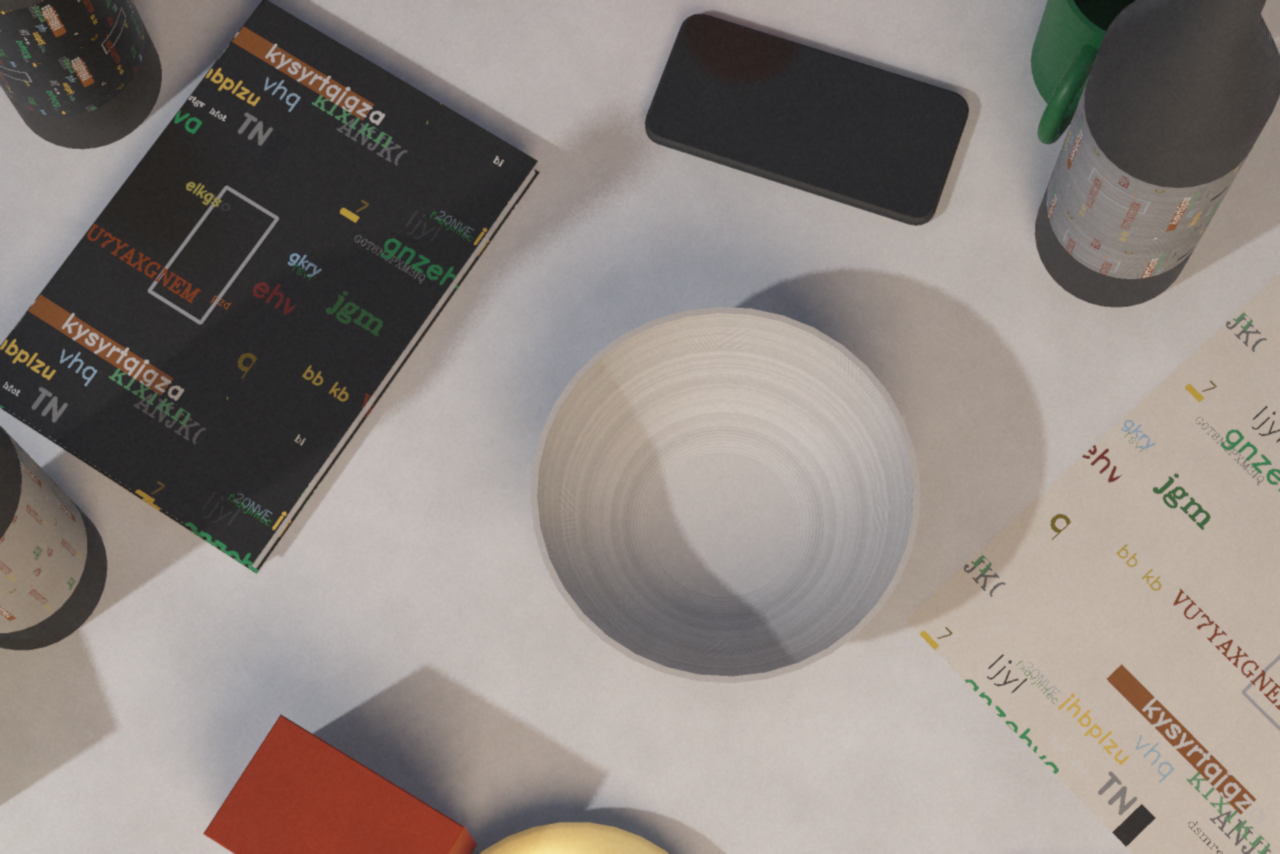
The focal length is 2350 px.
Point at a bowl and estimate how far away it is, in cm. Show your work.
Position in the image: (725, 495)
Edge pixels: (553, 581), (896, 409)
Apparent span = √((896 − 553)² + (581 − 409)²) = 384 px
Real span ≈ 17.4 cm
Depth = focal length × real span / apparent span = 2350 × 17.4 / 384 = 106.5 cm
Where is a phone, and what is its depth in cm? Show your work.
Position in the image: (807, 119)
Edge pixels: (663, 72), (951, 164)
Apparent span = √((951 − 663)² + (164 − 72)²) = 302 px
Real span ≈ 15.1 cm
Depth = focal length × real span / apparent span = 2350 × 15.1 / 302 = 117.5 cm
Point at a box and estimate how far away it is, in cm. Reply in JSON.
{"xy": [325, 805], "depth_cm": 101.3}
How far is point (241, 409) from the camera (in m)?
1.119
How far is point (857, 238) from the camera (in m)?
1.155
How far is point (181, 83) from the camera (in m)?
1.186
